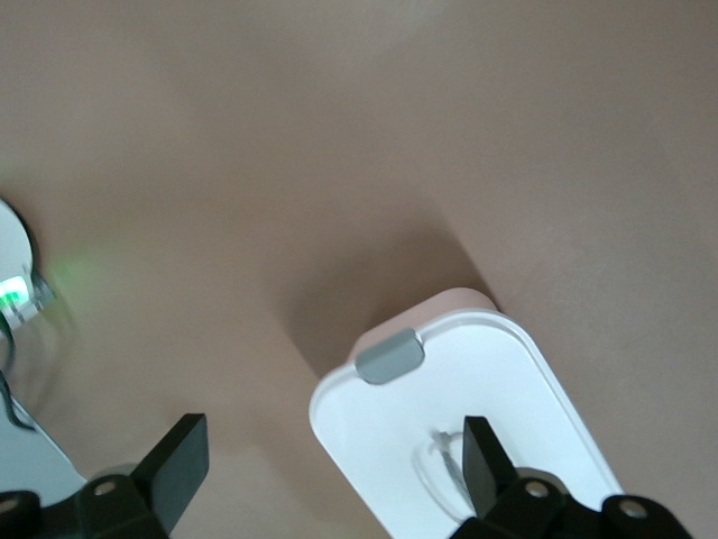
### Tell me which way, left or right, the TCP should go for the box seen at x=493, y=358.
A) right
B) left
A)

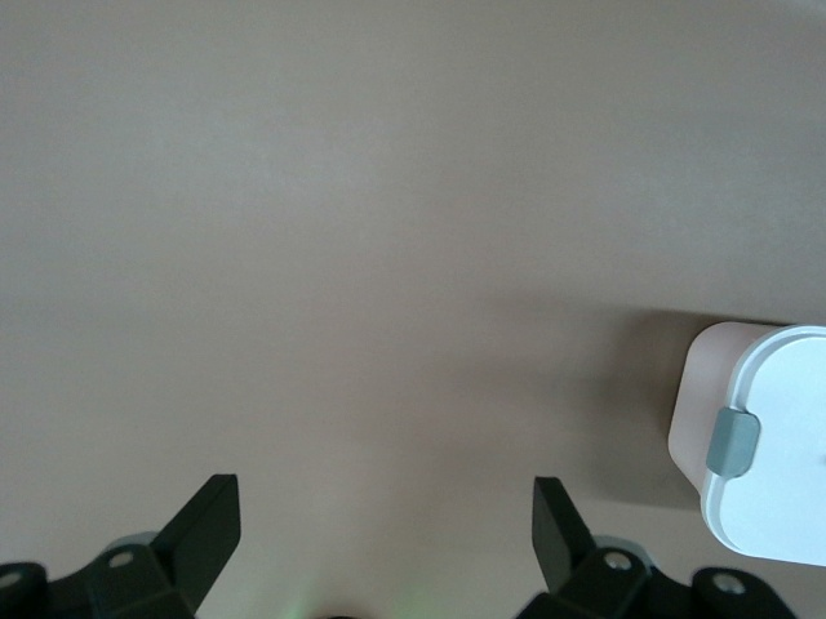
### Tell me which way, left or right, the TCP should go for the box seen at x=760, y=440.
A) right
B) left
A)

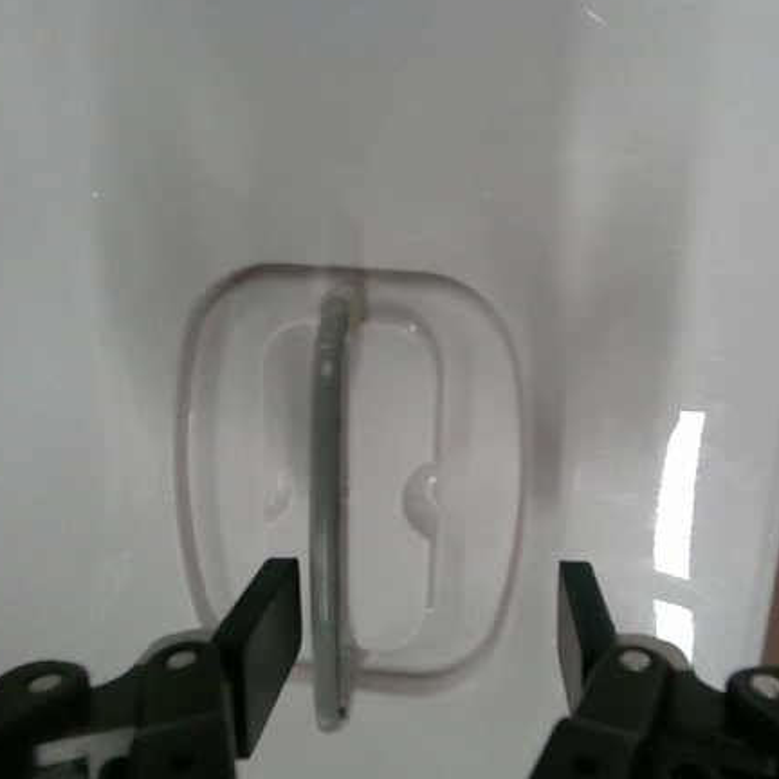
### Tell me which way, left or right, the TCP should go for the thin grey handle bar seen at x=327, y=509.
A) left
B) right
A)

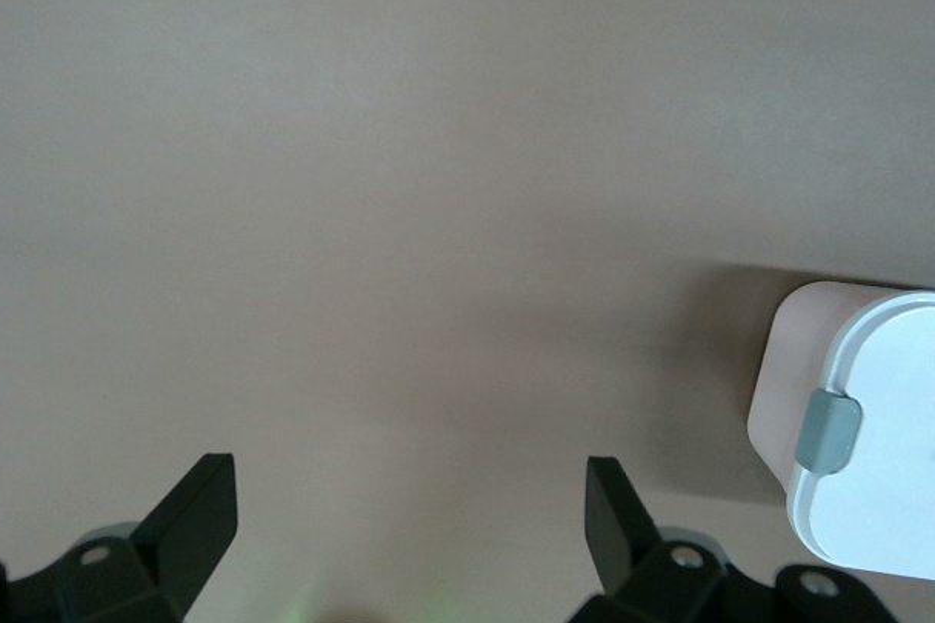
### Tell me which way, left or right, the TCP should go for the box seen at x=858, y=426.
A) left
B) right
B)

